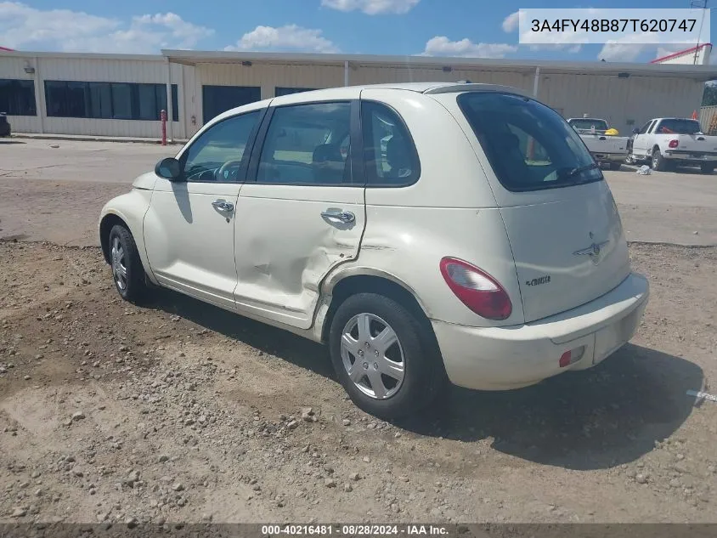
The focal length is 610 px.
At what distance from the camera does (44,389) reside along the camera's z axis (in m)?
3.81

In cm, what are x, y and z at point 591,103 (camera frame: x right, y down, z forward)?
(1053, -748, 2743)

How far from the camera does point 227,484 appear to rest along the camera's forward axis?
9.49 ft

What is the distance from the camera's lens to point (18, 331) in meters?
4.69

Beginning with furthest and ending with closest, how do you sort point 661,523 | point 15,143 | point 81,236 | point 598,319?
point 15,143, point 81,236, point 598,319, point 661,523

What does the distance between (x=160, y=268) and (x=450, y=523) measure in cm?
312

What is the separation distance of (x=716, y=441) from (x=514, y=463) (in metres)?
1.15

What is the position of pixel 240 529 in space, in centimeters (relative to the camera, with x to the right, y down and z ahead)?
(-50, 111, 259)

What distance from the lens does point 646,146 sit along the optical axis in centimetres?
2112

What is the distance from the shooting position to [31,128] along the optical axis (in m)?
31.4

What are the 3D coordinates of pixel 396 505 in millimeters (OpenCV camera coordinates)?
(172, 1073, 2760)

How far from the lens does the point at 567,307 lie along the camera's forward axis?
3.19 m

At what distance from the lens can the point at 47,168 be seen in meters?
15.5

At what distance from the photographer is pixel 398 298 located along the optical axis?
3.24 metres

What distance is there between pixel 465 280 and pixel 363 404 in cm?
105

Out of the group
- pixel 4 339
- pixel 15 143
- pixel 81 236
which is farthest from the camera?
pixel 15 143

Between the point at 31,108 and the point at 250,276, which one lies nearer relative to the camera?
the point at 250,276

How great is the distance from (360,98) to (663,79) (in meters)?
28.1

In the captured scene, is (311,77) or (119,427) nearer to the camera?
(119,427)

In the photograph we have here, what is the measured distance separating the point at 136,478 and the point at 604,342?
2474 millimetres

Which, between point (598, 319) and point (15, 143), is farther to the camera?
point (15, 143)

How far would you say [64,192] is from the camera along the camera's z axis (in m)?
11.3

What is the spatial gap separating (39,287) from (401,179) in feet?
13.4
